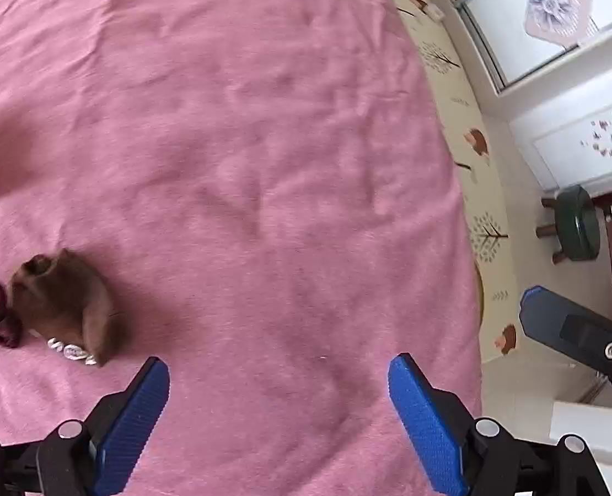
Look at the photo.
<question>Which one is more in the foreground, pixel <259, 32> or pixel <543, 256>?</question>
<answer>pixel <259, 32></answer>
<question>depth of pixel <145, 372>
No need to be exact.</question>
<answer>0.09 m</answer>
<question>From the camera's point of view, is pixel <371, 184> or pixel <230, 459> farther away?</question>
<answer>pixel <371, 184></answer>
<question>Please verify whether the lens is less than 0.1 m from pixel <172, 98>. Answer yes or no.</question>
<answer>no</answer>
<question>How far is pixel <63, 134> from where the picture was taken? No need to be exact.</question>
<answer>0.21 m</answer>
